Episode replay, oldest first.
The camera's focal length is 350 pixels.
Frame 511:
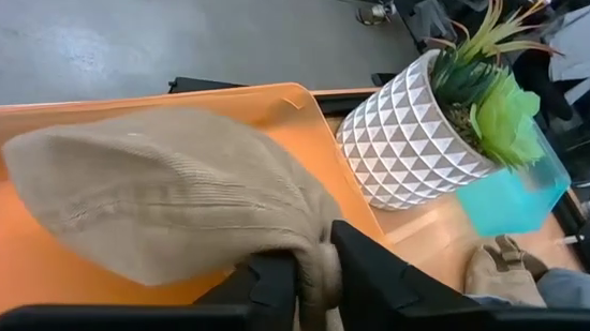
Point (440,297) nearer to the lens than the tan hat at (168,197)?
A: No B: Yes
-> B
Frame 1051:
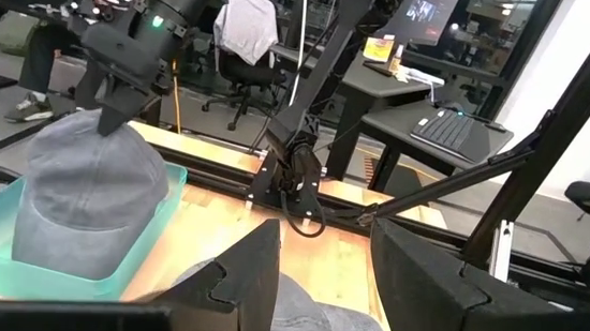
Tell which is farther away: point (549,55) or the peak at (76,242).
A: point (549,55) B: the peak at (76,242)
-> A
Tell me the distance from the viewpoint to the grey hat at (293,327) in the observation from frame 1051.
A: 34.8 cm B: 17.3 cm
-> A
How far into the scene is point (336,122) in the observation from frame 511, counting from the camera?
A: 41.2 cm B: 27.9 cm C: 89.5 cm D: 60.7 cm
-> A
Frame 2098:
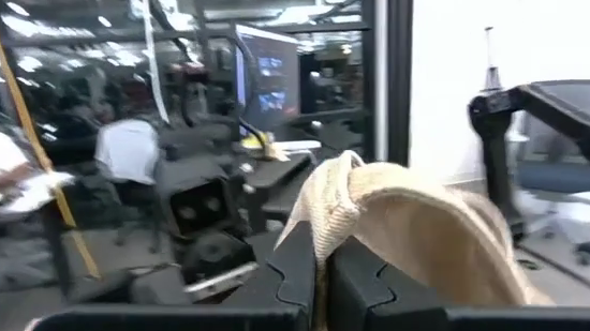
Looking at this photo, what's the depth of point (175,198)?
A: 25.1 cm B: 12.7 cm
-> A
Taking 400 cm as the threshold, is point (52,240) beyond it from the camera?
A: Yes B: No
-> B
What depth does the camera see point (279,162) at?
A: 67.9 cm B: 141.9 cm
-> B
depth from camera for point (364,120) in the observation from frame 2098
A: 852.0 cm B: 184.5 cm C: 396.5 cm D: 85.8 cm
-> C
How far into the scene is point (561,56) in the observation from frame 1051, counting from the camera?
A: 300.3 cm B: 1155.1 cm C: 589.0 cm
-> A
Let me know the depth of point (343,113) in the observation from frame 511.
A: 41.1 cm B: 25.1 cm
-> A
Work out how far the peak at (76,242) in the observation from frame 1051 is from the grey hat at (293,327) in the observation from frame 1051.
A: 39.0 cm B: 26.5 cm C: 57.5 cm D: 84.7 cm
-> B
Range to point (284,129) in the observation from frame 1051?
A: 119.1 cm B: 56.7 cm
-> B
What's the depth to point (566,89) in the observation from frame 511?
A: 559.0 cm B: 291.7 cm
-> B
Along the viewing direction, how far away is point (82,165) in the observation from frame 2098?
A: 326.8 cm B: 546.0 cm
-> A
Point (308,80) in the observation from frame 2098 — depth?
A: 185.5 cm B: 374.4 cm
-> B
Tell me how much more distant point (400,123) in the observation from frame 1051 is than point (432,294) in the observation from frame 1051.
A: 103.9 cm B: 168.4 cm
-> A
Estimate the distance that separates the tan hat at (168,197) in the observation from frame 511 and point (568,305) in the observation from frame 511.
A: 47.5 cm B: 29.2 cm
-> A
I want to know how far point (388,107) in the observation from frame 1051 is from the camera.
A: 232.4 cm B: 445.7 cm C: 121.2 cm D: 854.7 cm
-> C
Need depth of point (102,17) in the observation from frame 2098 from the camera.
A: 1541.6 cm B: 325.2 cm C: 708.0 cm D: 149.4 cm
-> B
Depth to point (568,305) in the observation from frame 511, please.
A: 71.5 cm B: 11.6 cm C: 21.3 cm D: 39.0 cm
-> D
